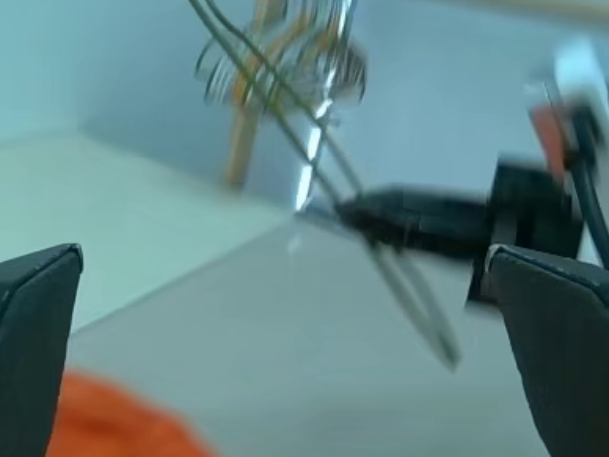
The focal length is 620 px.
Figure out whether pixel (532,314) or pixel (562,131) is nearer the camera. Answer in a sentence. It looks like pixel (532,314) is nearer.
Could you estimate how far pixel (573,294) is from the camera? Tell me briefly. 3.4 inches, roughly.
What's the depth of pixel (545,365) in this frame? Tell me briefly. Depth: 3.7 inches.
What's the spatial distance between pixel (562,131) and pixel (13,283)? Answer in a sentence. It's about 8.8 inches.
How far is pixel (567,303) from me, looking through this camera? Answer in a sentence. I'd estimate 3.5 inches.
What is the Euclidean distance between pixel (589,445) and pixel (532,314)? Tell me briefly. Around 0.8 inches.
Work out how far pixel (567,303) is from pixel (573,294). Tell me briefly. Roughly 0.1 inches.
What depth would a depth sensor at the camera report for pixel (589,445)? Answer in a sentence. It's 3.2 inches away.
